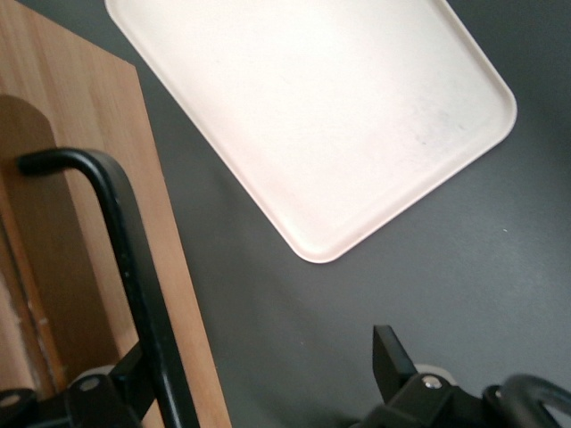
Query: Let me know the depth of the handle at x=134, y=267.
A: 23.7 centimeters
B: 11.3 centimeters
Result: B
Query: Is the spot at x=108, y=294 nearer than 31 centimeters to the camera or not?
A: No
B: Yes
Result: B
Query: how far away is the spot at x=77, y=76 from the camera in this shot
A: 16.6 centimeters
B: 8.0 centimeters
Result: A
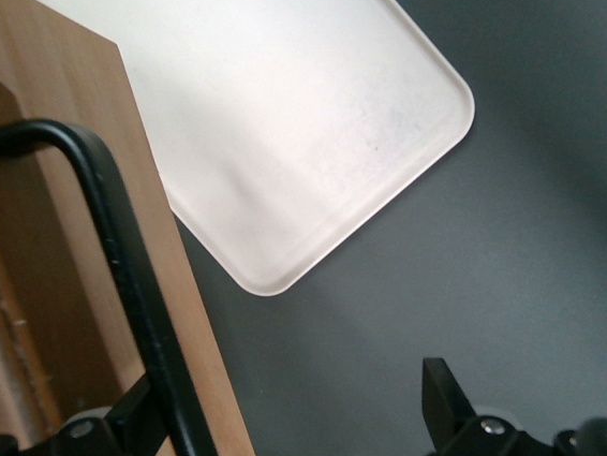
Query: Let me know the depth of the handle at x=124, y=278.
A: 53.9 centimeters
B: 25.0 centimeters
C: 11.6 centimeters
Result: C
Query: Is the spot at x=240, y=223 nearer than 30 centimeters to the camera or not?
A: Yes
B: No
Result: B
Query: how far away is the spot at x=145, y=277 from the camera in this shot
A: 45.6 centimeters
B: 23.5 centimeters
C: 12.1 centimeters
Result: C
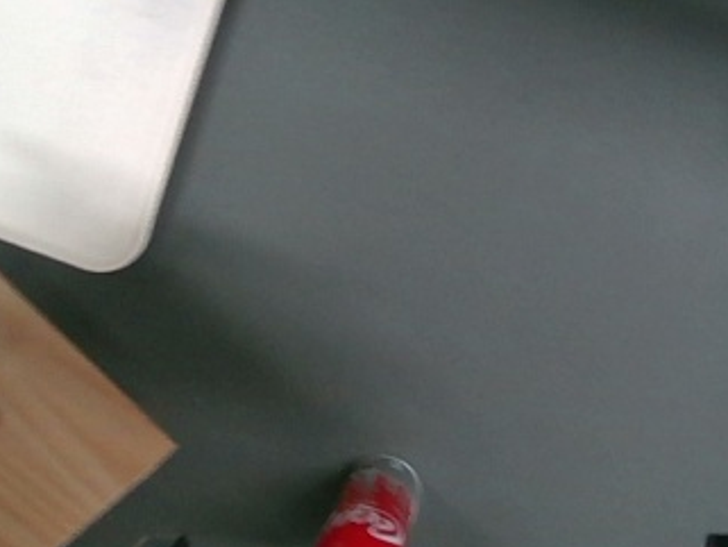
Query: Let me know the depth of the spot at x=246, y=468.
A: 65.3 centimeters
B: 111.8 centimeters
Result: A
Query: Is the spot at x=604, y=309 nearer than 26 centimeters to the camera or not?
A: No
B: Yes
Result: A
Query: how far away is the spot at x=715, y=468 from the camera in this shot
A: 29.9 centimeters
B: 60.0 centimeters
C: 242.2 centimeters
D: 120.5 centimeters
Result: B
